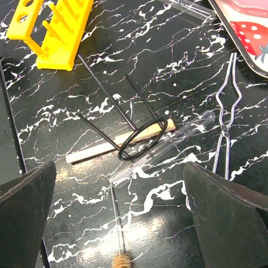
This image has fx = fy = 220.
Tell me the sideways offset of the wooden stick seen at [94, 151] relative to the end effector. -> 4.1 cm to the left.
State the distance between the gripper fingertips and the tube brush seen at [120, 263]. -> 19.9 cm.
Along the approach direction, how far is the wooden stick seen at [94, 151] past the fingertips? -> 12.6 cm.
